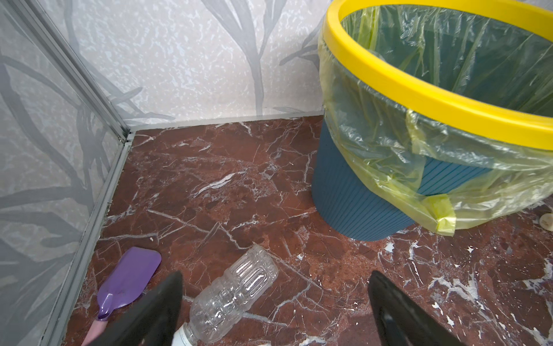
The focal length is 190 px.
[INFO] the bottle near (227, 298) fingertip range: 0.212 metres
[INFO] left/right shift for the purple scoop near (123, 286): 0.234 metres left
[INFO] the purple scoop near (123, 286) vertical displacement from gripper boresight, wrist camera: 0.195 metres down
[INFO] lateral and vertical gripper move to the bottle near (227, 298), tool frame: 0.065 metres left; 0.175 metres down
